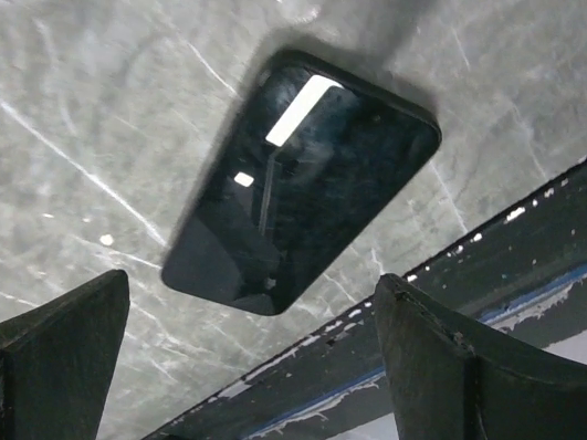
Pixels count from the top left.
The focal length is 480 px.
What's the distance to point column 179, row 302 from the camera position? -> about 10.7 inches
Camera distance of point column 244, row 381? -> about 13.6 inches
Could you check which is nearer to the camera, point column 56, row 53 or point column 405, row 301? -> point column 405, row 301
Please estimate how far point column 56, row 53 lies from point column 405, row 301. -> about 5.5 inches
